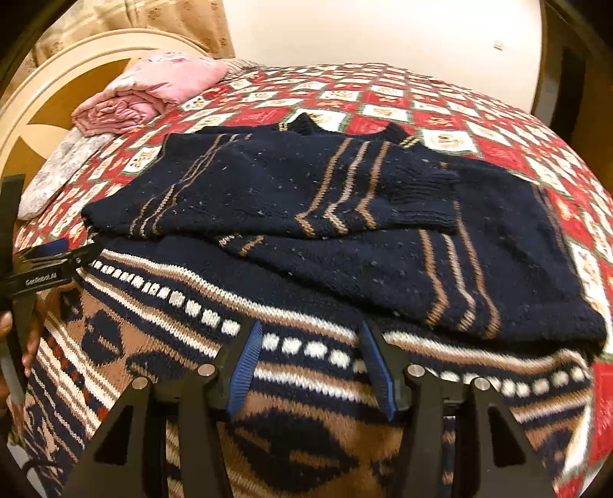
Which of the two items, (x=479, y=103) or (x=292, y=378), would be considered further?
(x=479, y=103)

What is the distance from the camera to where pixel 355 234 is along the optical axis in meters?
0.146

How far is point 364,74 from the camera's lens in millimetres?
587

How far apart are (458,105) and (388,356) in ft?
2.042

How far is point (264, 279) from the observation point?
0.442 ft

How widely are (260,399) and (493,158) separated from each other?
0.356 m

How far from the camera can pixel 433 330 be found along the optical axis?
0.108 meters

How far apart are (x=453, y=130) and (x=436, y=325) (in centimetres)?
32.7

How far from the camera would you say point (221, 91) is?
52.4 centimetres

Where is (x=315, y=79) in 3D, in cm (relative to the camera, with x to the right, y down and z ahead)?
(1.7, -52.2, 52.0)

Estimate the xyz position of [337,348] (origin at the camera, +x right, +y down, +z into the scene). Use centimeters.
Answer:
(1.4, 4.1, 10.8)

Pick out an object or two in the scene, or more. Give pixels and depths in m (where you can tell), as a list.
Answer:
- headboard (57, 88)
- navy knit sweater (306, 199): 0.165 m

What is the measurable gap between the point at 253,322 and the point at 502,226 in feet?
0.610

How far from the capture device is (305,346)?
11.0 centimetres

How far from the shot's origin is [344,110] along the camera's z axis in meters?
0.318

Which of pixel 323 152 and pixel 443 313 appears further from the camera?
pixel 323 152

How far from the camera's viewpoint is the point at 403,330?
11.1 centimetres

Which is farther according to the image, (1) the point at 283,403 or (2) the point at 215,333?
(2) the point at 215,333
